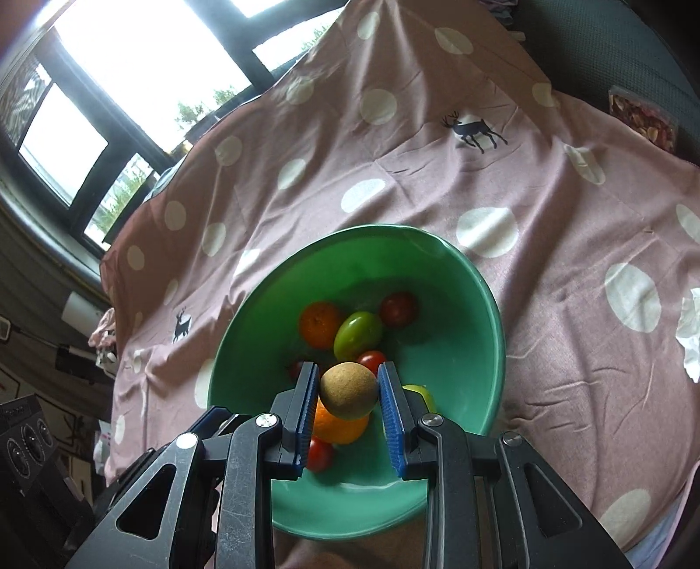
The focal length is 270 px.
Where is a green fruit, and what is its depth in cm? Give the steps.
Position in the image: (358, 335)
Opposite edges: (333, 350), (380, 319)
Size in the image = √((380 - 333)² + (350 - 319)²) = 56 px
Real size ≈ 4.4 cm
Distance = focal length × real size / size in the image = 270 × 4.4 / 56 = 21.2 cm
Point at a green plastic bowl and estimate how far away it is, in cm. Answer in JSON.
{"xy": [453, 350], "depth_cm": 18.1}
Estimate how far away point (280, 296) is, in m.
0.233
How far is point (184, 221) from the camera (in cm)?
52.8
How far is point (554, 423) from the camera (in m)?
0.126
